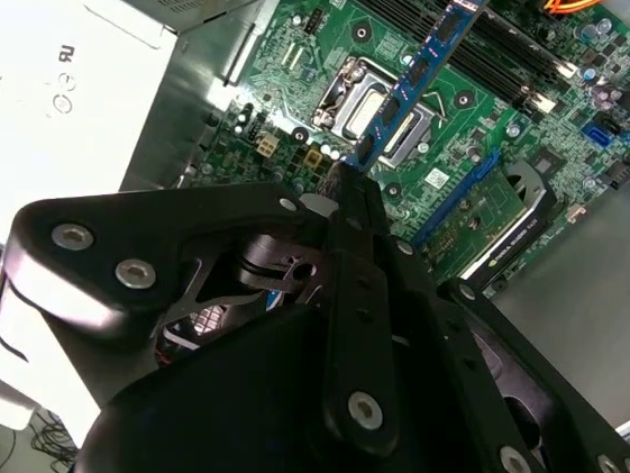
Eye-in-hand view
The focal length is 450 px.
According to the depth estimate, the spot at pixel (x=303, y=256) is 113 mm from the camera.
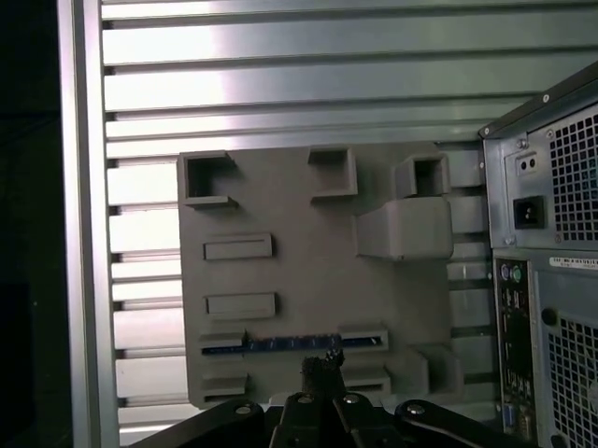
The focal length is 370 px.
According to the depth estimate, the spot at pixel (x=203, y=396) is 274 mm from the camera.
